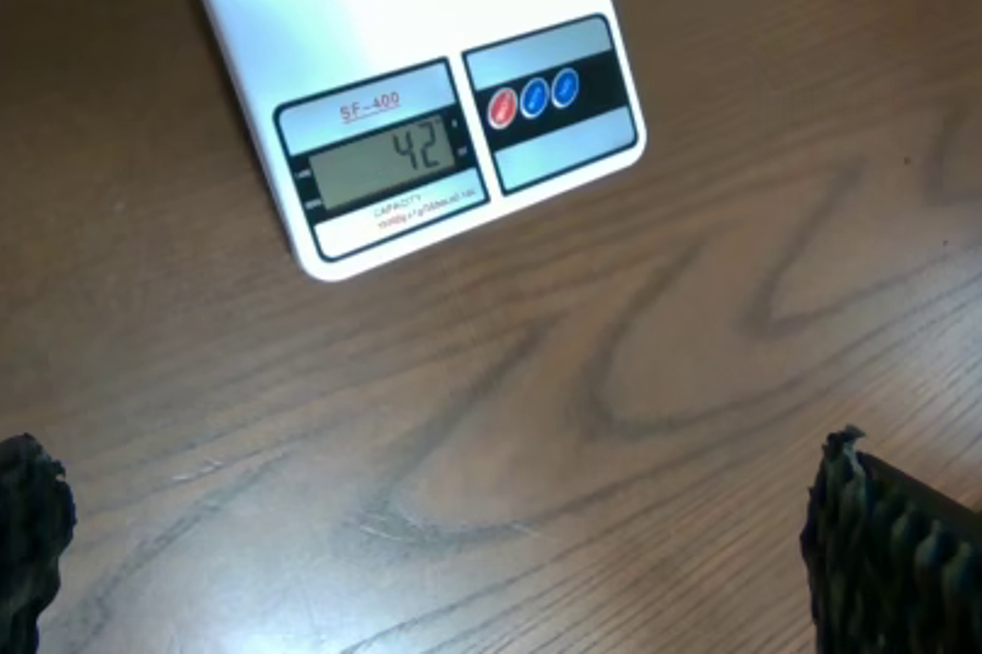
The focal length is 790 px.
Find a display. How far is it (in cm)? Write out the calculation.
Pixel: (402, 154)
Edge pixels: (320, 183), (449, 138)
Size in the image = √((449 - 320)² + (183 - 138)²) = 137 px
Actual size ≈ 5.0 cm
Depth = focal length · actual size / size in the image = 790 · 5.0 / 137 = 28.8 cm
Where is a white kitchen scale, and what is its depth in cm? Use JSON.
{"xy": [424, 49], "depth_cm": 28.2}
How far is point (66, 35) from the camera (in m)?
0.258
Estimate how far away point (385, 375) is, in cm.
28.7
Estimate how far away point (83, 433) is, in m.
0.247
